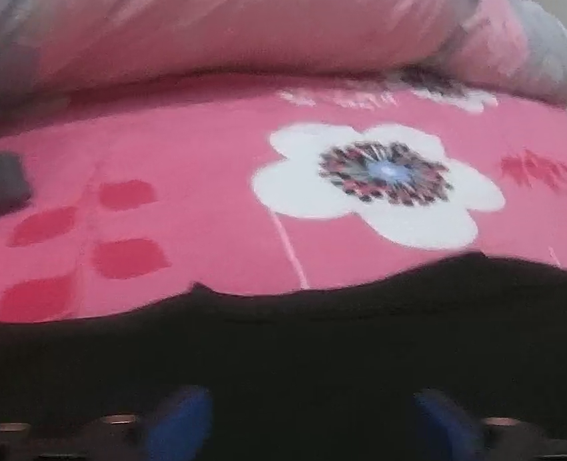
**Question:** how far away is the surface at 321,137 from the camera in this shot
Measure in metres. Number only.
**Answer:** 0.495

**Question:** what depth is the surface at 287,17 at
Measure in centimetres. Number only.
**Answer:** 54.6

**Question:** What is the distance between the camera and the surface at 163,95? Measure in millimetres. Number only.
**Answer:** 558

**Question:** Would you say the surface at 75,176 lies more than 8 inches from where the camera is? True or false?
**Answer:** True.

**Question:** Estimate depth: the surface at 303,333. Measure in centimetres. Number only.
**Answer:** 24.1

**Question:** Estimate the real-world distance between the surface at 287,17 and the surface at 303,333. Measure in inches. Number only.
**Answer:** 16.8

